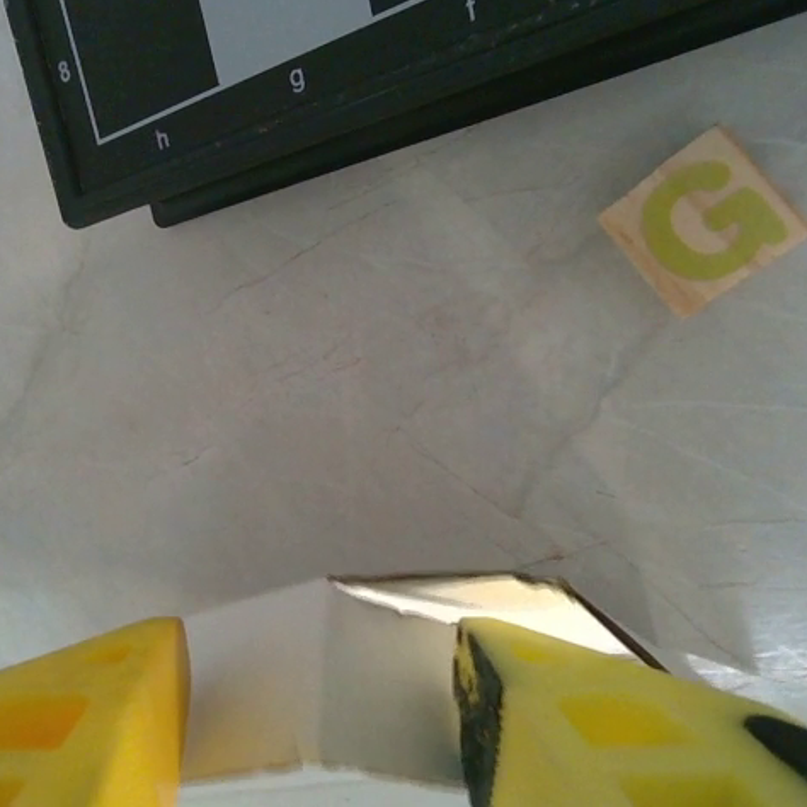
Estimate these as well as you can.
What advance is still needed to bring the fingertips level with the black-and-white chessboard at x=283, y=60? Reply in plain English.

About 99 mm, forward only.

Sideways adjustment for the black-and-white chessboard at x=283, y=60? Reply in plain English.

8 mm to the left, roughly.

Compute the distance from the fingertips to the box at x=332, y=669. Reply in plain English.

Estimated at 8 mm.

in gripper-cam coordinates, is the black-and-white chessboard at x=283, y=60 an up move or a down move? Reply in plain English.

The answer is up.

